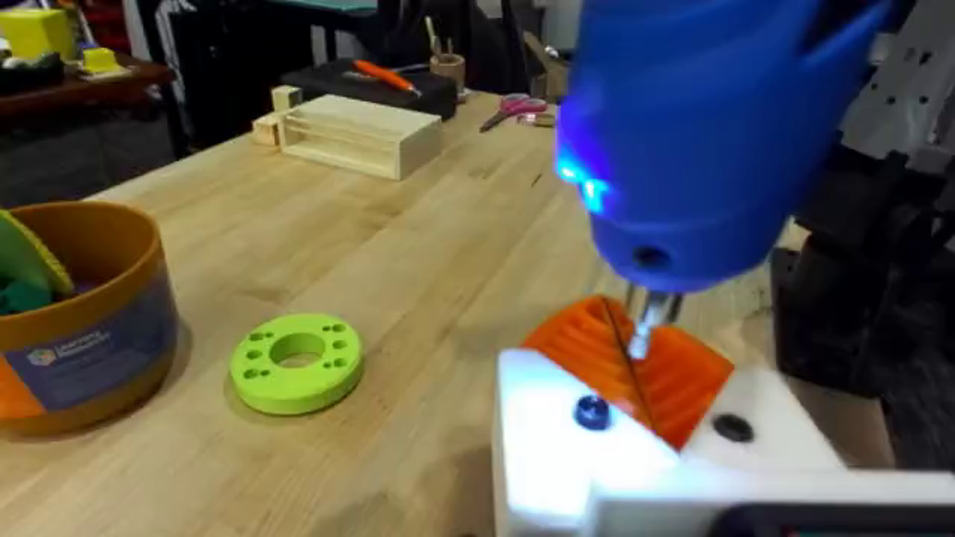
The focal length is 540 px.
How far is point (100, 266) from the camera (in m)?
0.397
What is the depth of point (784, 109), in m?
0.075
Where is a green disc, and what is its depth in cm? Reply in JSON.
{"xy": [296, 358], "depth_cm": 39.4}
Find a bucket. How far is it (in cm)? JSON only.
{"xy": [82, 319], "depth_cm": 29.5}
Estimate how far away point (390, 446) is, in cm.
33.9
